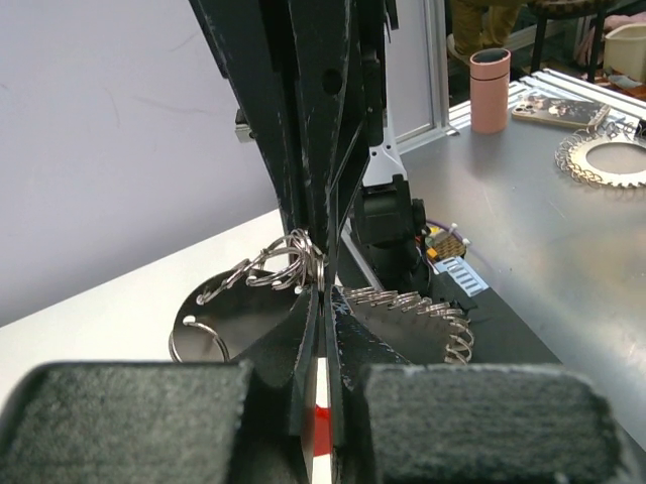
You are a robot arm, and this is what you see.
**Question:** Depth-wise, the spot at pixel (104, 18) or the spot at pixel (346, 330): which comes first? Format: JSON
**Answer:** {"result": "spot at pixel (346, 330)"}

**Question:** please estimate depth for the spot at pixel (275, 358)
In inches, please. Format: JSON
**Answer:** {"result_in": 3.2}

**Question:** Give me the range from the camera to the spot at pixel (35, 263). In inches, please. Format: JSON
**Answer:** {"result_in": 27.8}

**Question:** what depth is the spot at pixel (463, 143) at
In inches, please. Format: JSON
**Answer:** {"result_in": 29.0}

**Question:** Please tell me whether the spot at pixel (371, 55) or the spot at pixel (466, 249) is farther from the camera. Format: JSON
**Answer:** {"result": "spot at pixel (466, 249)"}

